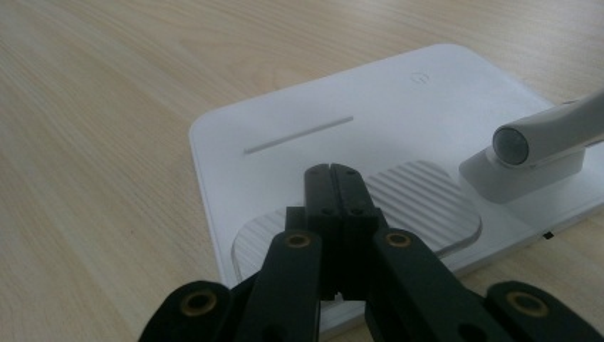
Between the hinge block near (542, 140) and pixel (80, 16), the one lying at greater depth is pixel (80, 16).
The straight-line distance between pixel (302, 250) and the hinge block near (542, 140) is 8.0 cm.
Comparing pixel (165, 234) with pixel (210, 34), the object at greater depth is pixel (210, 34).
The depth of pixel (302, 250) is 6.7 cm.
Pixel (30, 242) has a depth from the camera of 14.0 cm.
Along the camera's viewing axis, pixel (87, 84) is 21.1 cm out.
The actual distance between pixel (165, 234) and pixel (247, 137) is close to 6.1 cm.
